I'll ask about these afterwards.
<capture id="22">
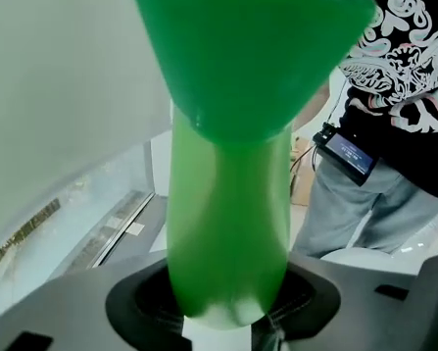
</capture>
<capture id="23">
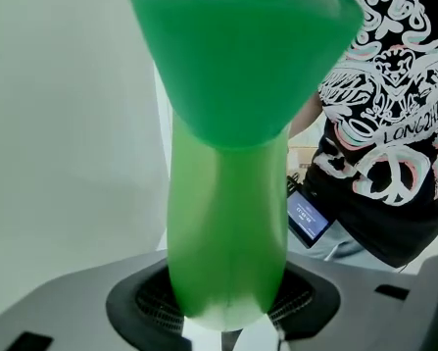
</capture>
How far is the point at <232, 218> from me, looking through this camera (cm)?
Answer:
6.6 centimetres.
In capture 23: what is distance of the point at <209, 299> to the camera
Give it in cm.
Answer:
7.2 centimetres.
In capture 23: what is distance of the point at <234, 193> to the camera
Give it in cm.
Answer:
6.5 centimetres.
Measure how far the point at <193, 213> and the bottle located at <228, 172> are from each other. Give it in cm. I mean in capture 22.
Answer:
2.5 centimetres.
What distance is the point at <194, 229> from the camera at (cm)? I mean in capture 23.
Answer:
6.9 centimetres.
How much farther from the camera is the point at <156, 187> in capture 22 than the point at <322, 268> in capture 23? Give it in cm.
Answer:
47.3 centimetres.
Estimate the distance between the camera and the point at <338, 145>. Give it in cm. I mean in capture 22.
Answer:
30.1 centimetres.
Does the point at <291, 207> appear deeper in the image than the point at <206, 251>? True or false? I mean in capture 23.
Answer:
True.
